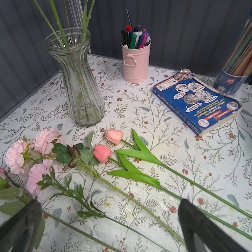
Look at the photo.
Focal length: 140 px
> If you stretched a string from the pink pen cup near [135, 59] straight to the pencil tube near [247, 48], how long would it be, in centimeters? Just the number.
26.0
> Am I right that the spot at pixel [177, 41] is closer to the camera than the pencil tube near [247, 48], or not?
No.
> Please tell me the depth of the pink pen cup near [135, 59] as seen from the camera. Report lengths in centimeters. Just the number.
44.8
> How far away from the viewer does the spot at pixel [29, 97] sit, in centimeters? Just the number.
50.6
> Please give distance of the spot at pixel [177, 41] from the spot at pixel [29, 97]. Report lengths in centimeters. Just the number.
59.0
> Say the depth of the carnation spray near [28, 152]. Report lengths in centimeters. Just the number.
30.7
